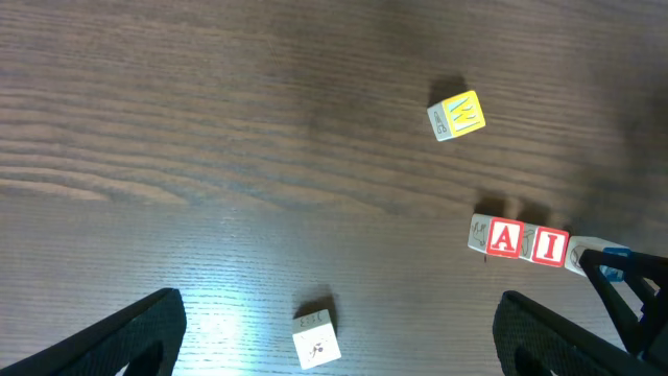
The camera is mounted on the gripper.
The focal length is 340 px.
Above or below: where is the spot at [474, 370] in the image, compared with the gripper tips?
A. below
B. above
A.
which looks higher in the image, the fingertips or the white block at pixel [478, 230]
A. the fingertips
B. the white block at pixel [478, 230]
B.
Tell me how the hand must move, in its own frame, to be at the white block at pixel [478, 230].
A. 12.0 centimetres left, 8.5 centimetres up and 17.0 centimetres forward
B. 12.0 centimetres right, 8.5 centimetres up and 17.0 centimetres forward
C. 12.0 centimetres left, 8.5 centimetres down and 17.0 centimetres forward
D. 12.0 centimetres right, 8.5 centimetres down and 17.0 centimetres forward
D.
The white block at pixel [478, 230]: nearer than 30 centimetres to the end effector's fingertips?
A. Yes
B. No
A.
